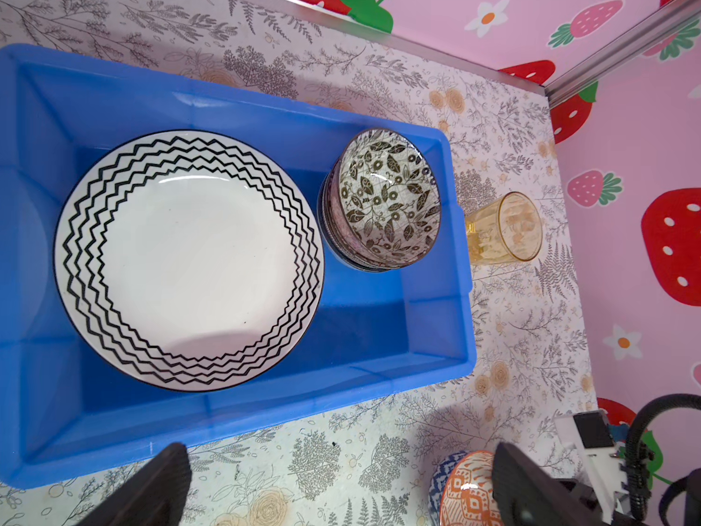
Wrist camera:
What's the distance to the blue plastic bin @ (3, 277) from the camera position (m)?
0.172 m
Estimate how far the blue plastic bin @ (3, 277) lies from pixel (200, 247) in the physical scene. (in m)
0.133 m
Which is the far one, the amber tumbler @ (505, 226) or the zigzag-rimmed plate @ (189, 258)?
the amber tumbler
From where this photo was taken, how far away is pixel (314, 33) (m)?
0.416 m
Can you tell me which is farther away, pixel (362, 327) or pixel (143, 326)?
pixel (362, 327)
i need the depth for pixel (493, 207)
(in m)
0.396 m
Is pixel (415, 121) nearer the camera than pixel (223, 278) is? True or false?
false
What is the depth value of pixel (200, 247) (m)?
0.291 m
